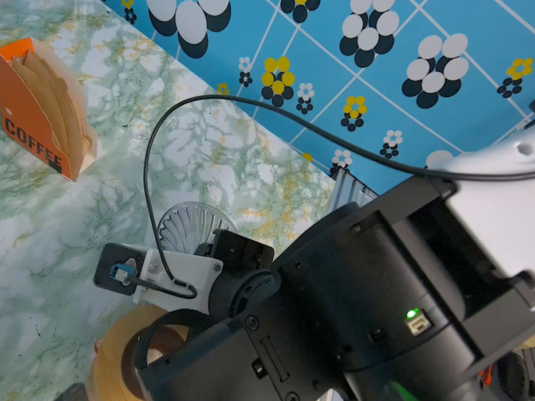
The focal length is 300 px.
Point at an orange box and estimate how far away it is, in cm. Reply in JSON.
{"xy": [26, 125], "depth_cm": 38.6}
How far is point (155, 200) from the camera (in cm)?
46.7
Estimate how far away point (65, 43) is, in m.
0.55
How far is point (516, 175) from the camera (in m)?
0.12
